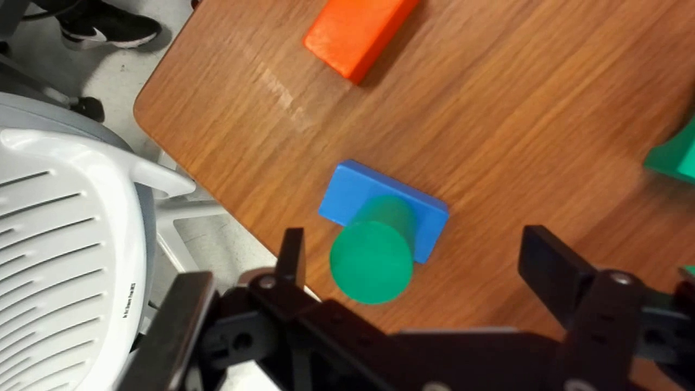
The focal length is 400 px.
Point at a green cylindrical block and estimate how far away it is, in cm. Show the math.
Position in the image: (375, 240)
Edges: (332, 246), (412, 252)
Size in the image = √((412 - 332)² + (252 - 246)²) = 80 px
Real size ≈ 3.1 cm
Distance = focal length × real size / size in the image = 400 × 3.1 / 80 = 15.5 cm
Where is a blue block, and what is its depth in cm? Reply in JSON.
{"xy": [358, 183], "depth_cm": 19.2}
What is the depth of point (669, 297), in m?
0.12
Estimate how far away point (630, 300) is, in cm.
10.5
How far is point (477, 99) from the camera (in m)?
0.20
